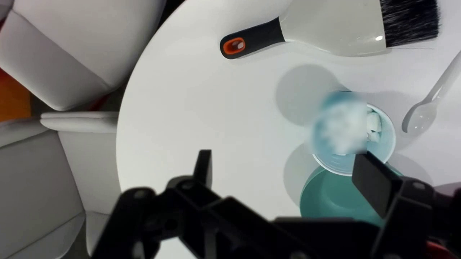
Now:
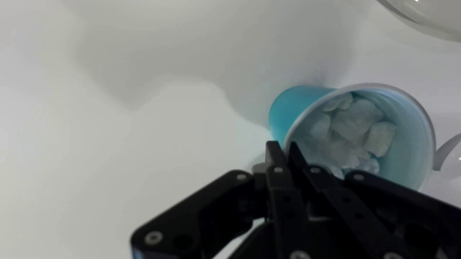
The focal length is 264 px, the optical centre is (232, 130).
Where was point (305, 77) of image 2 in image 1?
[299, 102]
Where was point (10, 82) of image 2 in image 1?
[148, 150]
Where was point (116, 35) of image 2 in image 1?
[191, 111]
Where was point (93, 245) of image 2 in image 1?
hidden
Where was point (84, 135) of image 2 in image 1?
[191, 167]
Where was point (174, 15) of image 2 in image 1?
[216, 92]
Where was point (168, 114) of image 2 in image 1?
[230, 144]
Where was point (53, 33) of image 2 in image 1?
[161, 120]
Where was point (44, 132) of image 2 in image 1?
[170, 172]
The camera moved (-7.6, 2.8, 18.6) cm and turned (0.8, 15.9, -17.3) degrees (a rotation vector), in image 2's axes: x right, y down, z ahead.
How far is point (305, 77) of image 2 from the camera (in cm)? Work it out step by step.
Same point in image 1: (299, 102)
Lens distortion: small
Without the rotation = (299, 102) rotated by (-0.8, -15.9, 17.3) degrees = (230, 116)
Disparity in x = 230 - 305 = -75 px
Pixels from centre = 230 - 232 = -2 px
Depth = (focal length * move right - pixels from centre * move ahead) / disparity = (264 * (-7.6) - (-2) * 18.6) / (-75) = (-2006.4 - (-37.2)) / (-75) = -1969.2 / (-75) = 26.3 cm
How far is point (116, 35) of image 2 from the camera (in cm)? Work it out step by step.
Same point in image 1: (191, 111)
Lens distortion: small
Without the rotation = (191, 111) rotated by (-0.8, -15.9, 17.3) degrees = (120, 89)
Disparity in y = 89 - 35 = 54 px
Pixels from centre = 89 - 130 = -41 px
Depth = (focal length * move down - pixels from centre * move ahead) / disparity = (264 * 2.8 - (-41) * 18.6) / 54 = (739.2 - (-762.6)) / 54 = 1501.8 / 54 = 27.8 cm
